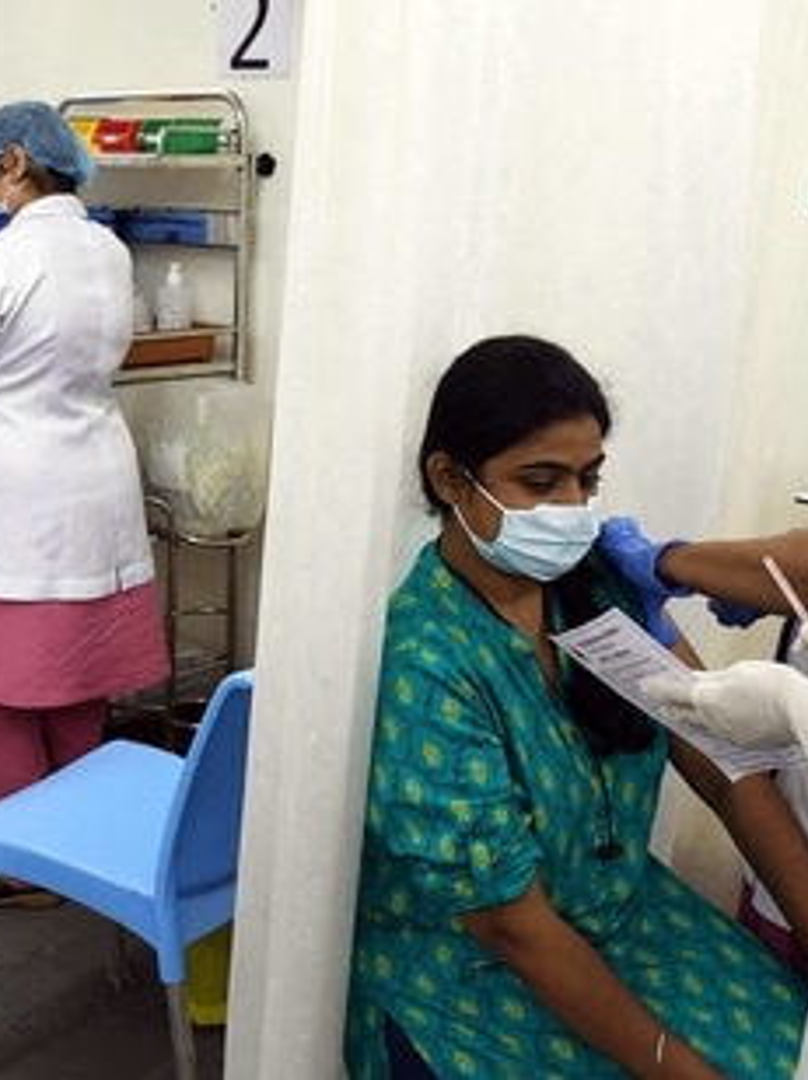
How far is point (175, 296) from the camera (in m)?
3.275
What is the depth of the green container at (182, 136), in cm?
303.1
